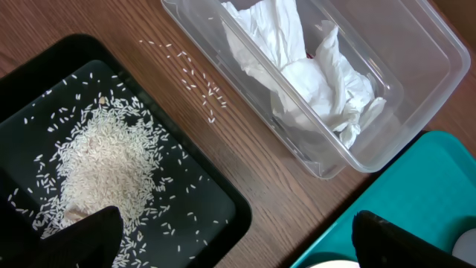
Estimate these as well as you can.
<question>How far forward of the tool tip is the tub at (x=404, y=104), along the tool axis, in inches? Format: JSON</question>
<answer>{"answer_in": 9.7}</answer>
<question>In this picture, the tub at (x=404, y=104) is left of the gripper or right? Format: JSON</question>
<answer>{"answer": "right"}</answer>
